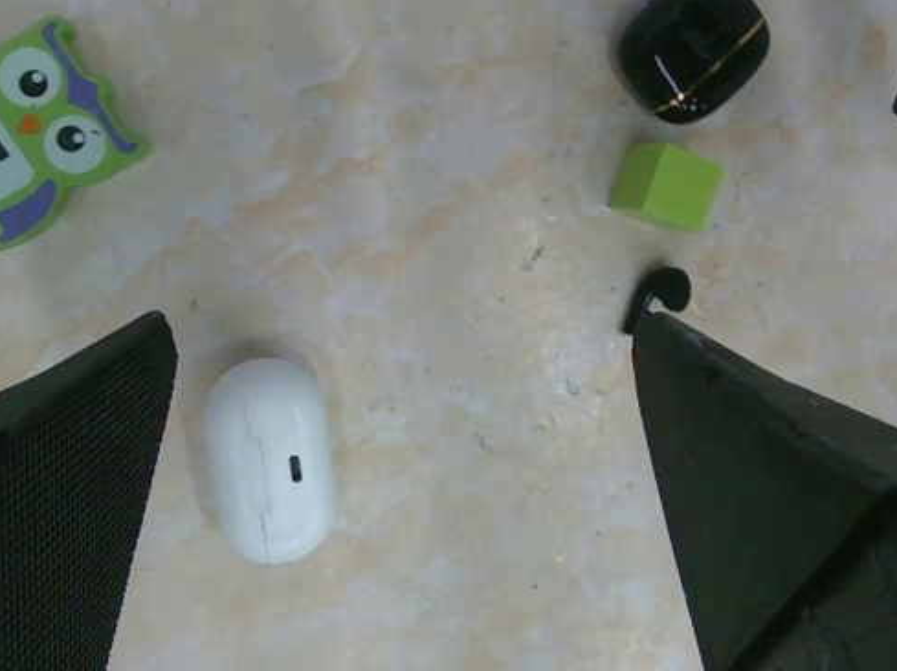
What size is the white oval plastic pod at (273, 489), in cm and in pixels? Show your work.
Physical size ≈ 6.5 cm
Edges: (257, 359), (283, 561)
Size in the image = sqrt((283 - 257)^2 + (561 - 359)^2) = 204 px
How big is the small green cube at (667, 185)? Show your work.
Physical size ≈ 3.3 cm
Edges: (621, 170), (713, 201)
Size in the image = sqrt((713 - 621)^2 + (201 - 170)^2) = 97 px
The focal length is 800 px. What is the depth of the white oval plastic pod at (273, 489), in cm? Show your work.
Distance = focal length * physical size / size in the image = 800 * 6.5 / 204 = 25.5 cm
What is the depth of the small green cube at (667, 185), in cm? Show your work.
Distance = focal length * physical size / size in the image = 800 * 3.3 / 97 = 27.2 cm
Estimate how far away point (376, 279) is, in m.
0.278
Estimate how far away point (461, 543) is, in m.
0.291
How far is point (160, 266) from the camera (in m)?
0.262
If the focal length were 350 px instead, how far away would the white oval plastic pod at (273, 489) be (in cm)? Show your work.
Distance = focal length * physical size / size in the image = 350 * 6.5 / 204 = 11.2 cm
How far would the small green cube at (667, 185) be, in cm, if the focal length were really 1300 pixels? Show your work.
Distance = focal length * physical size / size in the image = 1300 * 3.3 / 97 = 44.2 cm
